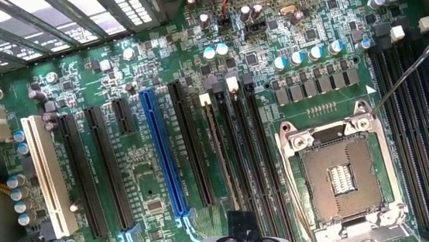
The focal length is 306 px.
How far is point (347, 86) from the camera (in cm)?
21.9
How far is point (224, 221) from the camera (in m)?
0.221
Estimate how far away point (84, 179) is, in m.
0.216
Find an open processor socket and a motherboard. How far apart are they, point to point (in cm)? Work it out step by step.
Open processor socket: at (343, 177), depth ≈ 21.9 cm
Motherboard: at (164, 177), depth ≈ 21.0 cm
Gap in the image plane ≈ 12.7 cm
Depth gap = 21.9 - 21.0 = 0.9 cm
Total distance = √(gap in the image plane² + depth gap²) = √(12.7² + 0.9²) = 12.7 cm
